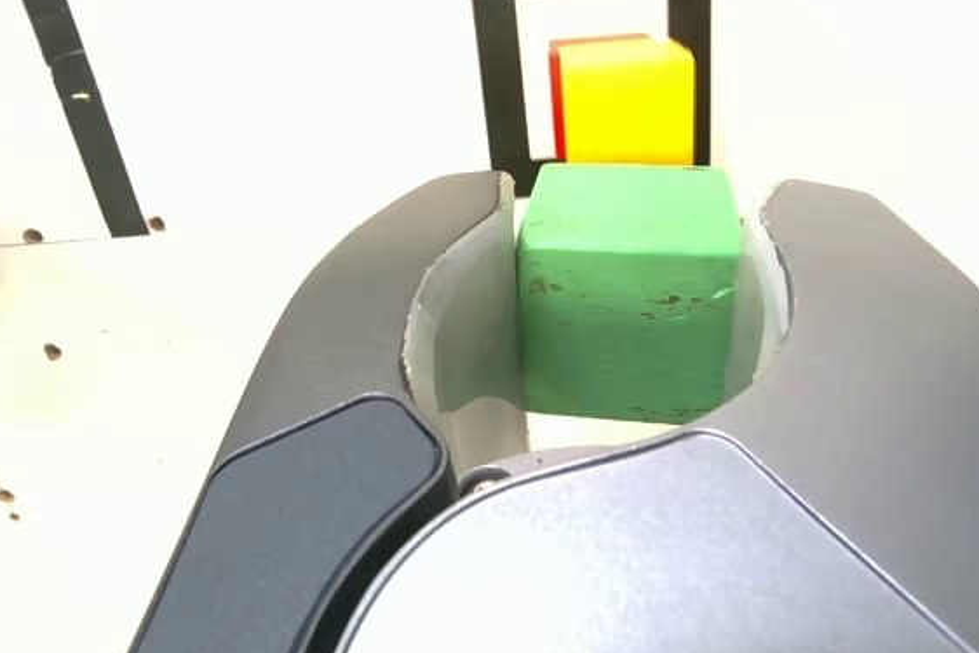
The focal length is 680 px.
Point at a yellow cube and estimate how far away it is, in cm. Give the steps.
Location: (626, 86)
Edge pixels: (563, 101), (692, 101)
Apparent size = 692 - 563 = 129 px
Actual size ≈ 4.1 cm
Distance from the camera = focal length · actual size / apparent size = 680 · 4.1 / 129 = 21.6 cm
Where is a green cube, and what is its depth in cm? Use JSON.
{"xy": [629, 249], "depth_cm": 11.1}
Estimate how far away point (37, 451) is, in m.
0.387
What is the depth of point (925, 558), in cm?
5.1
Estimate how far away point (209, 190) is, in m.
0.318
